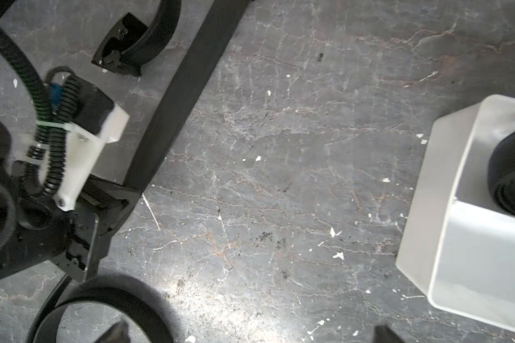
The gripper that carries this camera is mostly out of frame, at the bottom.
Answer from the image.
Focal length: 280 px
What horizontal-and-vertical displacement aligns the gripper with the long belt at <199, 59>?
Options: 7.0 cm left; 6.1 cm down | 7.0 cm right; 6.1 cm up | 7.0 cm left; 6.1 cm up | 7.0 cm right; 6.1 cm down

7.0 cm left; 6.1 cm up

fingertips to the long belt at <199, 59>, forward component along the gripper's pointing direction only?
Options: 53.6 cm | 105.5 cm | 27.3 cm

27.3 cm

